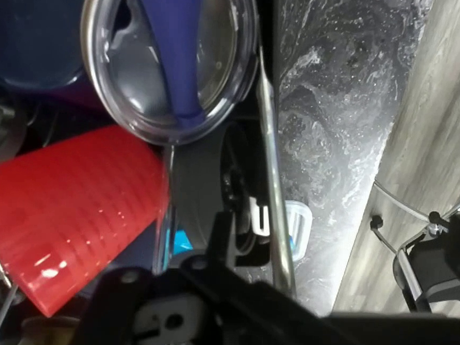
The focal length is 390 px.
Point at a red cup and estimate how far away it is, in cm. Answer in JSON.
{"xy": [75, 210], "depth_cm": 17.7}
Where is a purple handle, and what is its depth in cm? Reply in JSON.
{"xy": [173, 45], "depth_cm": 16.5}
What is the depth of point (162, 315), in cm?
11.0
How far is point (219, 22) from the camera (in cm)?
18.5
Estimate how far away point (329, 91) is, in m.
0.38
